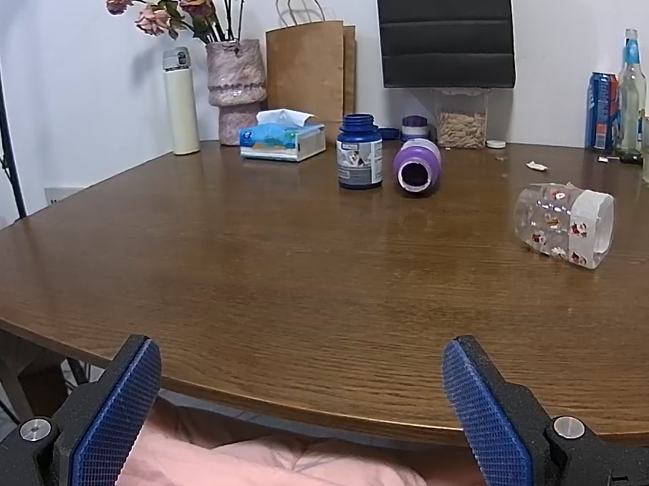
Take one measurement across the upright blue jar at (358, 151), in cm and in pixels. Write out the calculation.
True size ≈ 6.2 cm
Edge pixels: (336, 152), (381, 151)
Size in pixels = √((381 − 336)² + (152 − 151)²) = 45 px
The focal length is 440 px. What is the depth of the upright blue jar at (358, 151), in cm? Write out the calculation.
Depth = focal length × true size / size in pixels = 440 × 6.2 / 45 = 60.6 cm
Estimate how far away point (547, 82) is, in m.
0.777
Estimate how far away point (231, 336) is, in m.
0.302
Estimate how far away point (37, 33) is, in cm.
119.7
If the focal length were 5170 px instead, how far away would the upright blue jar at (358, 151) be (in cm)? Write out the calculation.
Depth = focal length × true size / size in pixels = 5170 × 6.2 / 45 = 712.3 cm
